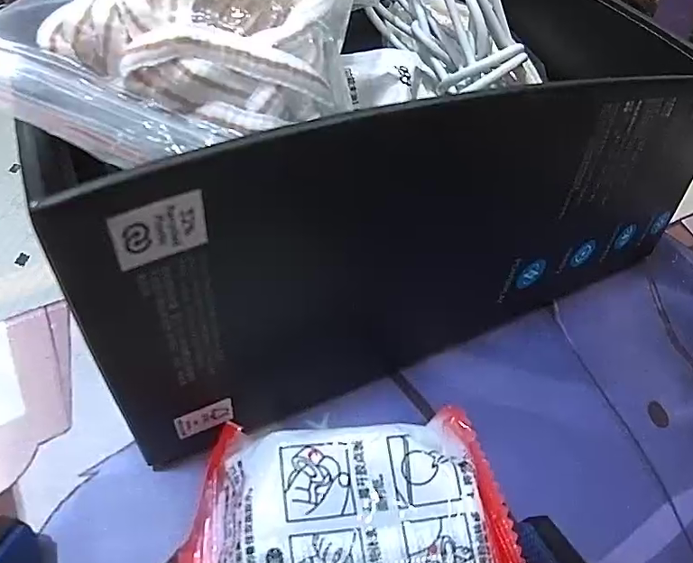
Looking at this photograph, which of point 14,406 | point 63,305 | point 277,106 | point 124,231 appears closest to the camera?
point 124,231

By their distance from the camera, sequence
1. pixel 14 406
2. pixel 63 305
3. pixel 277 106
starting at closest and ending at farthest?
pixel 277 106
pixel 14 406
pixel 63 305

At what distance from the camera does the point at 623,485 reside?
0.123m

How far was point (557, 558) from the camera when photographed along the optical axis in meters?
0.085

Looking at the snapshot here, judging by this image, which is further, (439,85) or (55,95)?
(439,85)

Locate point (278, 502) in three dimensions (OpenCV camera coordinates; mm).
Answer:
(-11, 38, 89)

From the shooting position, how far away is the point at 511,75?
144mm

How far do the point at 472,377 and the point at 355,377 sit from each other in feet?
0.104

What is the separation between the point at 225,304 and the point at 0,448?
7.4cm

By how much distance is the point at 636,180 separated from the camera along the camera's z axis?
0.427 feet

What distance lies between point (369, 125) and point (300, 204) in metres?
0.016

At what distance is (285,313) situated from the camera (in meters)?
0.100

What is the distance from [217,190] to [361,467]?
0.055 metres

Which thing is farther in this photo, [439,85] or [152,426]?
[439,85]

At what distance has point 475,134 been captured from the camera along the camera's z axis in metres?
0.090

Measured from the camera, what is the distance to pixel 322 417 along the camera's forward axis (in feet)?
0.413

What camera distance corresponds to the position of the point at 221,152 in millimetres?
69

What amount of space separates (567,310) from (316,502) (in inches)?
4.00

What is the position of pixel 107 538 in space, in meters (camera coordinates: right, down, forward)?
(-0.050, 0.054, 0.100)

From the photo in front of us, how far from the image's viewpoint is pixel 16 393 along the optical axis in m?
0.119

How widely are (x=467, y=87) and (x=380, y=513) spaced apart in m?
0.112

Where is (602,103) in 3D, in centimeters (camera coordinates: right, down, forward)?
(5.2, -3.7, 10.0)
